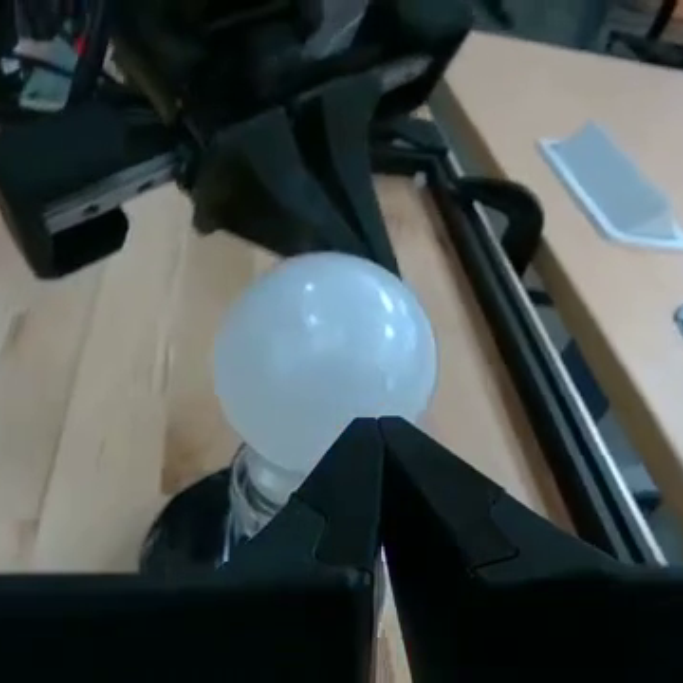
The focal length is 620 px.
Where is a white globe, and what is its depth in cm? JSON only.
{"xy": [325, 350], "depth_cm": 13.6}
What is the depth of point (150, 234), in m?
0.402
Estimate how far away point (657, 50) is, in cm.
343.8
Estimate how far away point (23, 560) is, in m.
0.236
